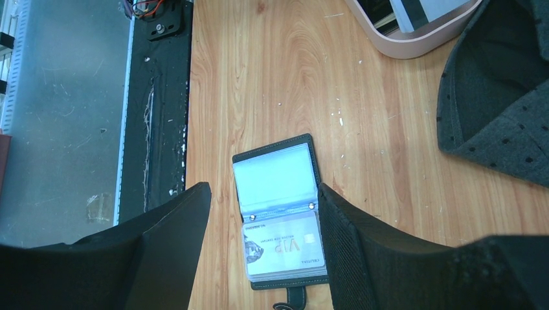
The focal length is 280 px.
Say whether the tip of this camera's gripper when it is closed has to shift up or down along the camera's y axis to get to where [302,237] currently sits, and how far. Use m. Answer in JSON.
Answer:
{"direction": "down", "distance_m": 0.067}

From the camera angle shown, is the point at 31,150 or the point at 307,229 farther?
the point at 31,150

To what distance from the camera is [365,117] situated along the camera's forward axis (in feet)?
0.971

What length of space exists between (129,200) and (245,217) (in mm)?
198

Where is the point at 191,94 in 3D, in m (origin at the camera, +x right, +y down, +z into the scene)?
(-0.116, -0.084, 0.399)

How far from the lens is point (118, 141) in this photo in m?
0.439

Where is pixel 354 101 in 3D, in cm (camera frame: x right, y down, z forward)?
(9.0, -5.7, 30.4)

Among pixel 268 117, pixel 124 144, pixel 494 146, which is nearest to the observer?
pixel 494 146

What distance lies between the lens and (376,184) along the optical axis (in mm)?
281

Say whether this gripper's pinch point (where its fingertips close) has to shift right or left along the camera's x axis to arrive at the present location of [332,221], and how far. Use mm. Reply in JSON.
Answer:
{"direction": "right", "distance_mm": 29}

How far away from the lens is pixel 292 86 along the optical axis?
336 millimetres

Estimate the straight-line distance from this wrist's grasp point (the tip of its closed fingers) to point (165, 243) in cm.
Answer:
6.8

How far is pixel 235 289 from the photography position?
322 millimetres

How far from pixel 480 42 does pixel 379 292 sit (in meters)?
0.296

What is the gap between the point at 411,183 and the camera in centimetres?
26.8

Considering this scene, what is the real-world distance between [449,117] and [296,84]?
0.541 ft

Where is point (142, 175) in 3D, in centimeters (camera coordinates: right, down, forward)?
(-18.9, 3.2, 40.6)

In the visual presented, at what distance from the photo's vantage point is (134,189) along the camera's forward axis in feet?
1.339

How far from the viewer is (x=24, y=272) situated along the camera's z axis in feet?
0.142

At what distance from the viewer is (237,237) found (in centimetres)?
33.2

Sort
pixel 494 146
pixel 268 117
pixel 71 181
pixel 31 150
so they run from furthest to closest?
1. pixel 31 150
2. pixel 71 181
3. pixel 268 117
4. pixel 494 146

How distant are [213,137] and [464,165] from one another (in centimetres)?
28.2

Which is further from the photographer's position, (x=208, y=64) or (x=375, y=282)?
(x=208, y=64)

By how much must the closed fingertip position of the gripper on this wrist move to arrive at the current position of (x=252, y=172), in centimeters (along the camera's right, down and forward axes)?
(-1.7, 0.3, 17.9)

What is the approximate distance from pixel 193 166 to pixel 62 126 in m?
0.317

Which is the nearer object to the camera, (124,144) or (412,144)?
(412,144)

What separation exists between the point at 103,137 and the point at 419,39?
0.467 m
